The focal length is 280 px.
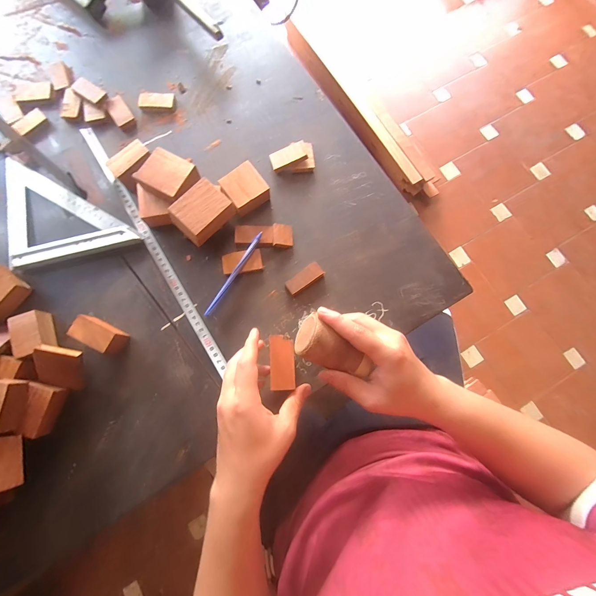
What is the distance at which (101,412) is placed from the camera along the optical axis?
35.4 cm

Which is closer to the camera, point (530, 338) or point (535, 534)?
point (535, 534)

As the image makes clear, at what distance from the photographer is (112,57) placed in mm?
487

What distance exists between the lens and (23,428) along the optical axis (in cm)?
31.8

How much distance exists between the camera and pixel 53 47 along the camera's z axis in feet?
1.590

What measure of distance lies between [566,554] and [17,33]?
0.995 metres

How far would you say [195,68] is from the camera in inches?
19.13

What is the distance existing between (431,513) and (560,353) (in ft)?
4.564

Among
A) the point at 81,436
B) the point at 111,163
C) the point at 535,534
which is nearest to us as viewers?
the point at 535,534

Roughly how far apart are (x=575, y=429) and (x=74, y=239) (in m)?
1.780

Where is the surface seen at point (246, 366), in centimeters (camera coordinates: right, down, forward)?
(-5.5, 7.2, 29.3)

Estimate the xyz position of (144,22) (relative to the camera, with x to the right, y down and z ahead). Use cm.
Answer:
(-27.4, -48.8, 50.7)

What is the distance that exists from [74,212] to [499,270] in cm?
157.8

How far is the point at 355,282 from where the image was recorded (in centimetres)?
40.9

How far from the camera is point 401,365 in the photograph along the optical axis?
0.928ft

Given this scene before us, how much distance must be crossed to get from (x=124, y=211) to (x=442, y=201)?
140.7cm

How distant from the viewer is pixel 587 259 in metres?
1.398

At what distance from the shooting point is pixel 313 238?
42.0 cm

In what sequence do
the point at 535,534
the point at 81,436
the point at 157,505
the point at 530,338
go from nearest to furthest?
the point at 535,534 → the point at 81,436 → the point at 157,505 → the point at 530,338

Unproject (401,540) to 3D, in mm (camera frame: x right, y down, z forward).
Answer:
(97, 228, 265)

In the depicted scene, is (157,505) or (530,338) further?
(530,338)

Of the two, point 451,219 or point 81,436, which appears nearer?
point 81,436

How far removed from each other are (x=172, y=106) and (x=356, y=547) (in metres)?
0.638
